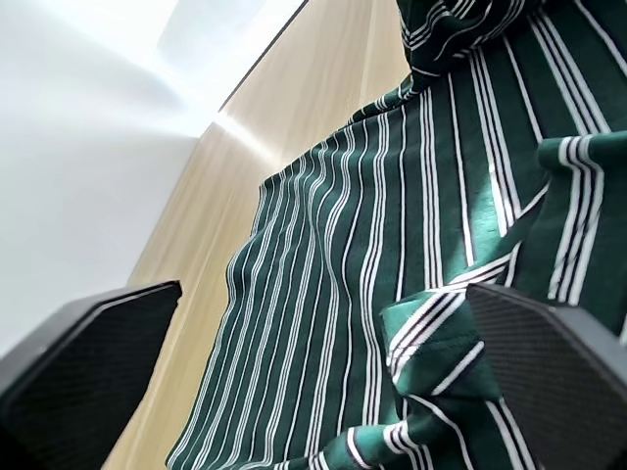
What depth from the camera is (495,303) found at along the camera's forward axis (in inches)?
2.92

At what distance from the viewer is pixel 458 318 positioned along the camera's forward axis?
0.113 meters

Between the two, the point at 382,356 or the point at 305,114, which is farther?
the point at 305,114

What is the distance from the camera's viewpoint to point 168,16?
73.2cm

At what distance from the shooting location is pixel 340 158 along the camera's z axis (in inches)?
9.75

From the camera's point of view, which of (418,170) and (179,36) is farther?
(179,36)

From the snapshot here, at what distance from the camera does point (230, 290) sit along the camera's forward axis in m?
0.297

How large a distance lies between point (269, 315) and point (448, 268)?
0.482 feet

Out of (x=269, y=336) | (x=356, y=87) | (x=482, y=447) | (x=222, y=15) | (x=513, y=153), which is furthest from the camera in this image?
(x=222, y=15)

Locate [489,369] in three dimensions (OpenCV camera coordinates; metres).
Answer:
(0.060, 0.040, 0.104)

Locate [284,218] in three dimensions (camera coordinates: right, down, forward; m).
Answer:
(-0.033, -0.036, 0.290)

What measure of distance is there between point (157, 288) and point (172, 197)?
0.768 metres

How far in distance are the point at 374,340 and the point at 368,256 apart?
5.0cm

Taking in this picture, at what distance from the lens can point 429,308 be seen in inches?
4.68

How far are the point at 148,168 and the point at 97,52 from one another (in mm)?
305

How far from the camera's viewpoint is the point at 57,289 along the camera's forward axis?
1.974ft

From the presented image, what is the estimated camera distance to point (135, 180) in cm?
74.1

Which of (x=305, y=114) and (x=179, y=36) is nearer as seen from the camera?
(x=305, y=114)

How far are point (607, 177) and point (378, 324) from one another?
0.107m

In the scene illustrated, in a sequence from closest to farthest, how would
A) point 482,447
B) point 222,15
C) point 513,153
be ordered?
point 482,447, point 513,153, point 222,15

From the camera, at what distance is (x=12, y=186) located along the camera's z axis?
0.578 metres

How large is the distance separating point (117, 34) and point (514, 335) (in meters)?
1.082

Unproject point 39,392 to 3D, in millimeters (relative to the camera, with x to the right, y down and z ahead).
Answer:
(-46, 22, 48)
